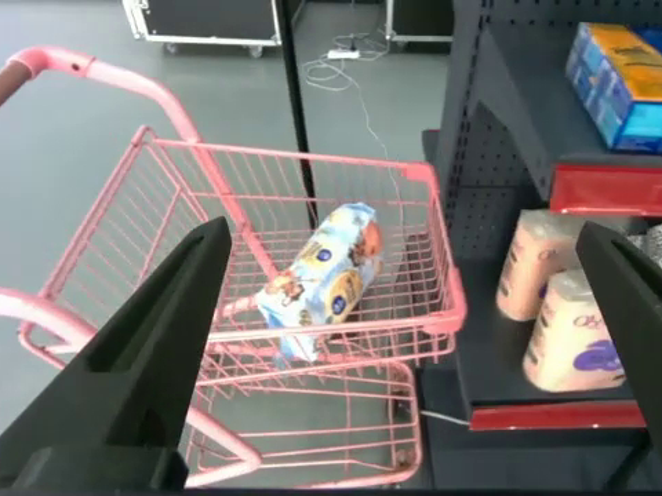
Of the pack near [326, 276] and the spot at [508, 356], which sits deeper in the scene? Reply in plain English.
The spot at [508, 356] is the more distant one.
Can you tell me which is farther away, the spot at [483, 453] or the spot at [544, 346]? Reply in plain English.
The spot at [483, 453] is more distant.
Can you tell me which is farther away, the spot at [105, 164] or the spot at [390, 437]? Reply in plain English.
The spot at [105, 164] is the more distant one.
Is the spot at [440, 211] more remote from the camera than the spot at [269, 460]? Answer yes or no.
no
Distance of the spot at [508, 356] relative to the pack near [326, 276]? Reply in plain English.
About 33.0 cm, straight-line.
Straight-line distance, the spot at [105, 164] to the spot at [390, 437]? Reply in plain English.
Roughly 169.1 cm.
What's the as-the-crow-flies distance from the spot at [544, 346] to the spot at [269, 460]? Reply in plain English.
It comes to 73.1 cm.
